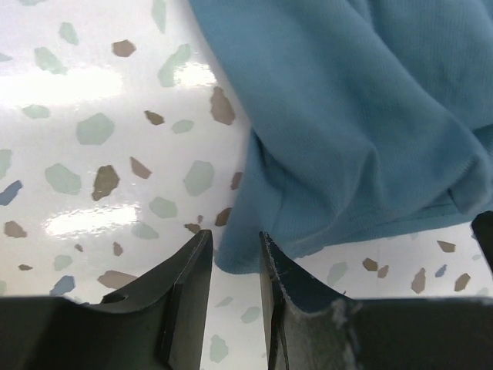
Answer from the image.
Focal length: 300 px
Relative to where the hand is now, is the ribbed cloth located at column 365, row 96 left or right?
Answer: Going by the photo, right.
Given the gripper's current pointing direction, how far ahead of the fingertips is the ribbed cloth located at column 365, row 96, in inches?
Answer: 2.4 in or so.
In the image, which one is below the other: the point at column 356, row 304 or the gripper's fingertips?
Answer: The point at column 356, row 304 appears below the gripper's fingertips in the image.
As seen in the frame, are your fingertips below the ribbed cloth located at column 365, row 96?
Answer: Yes.
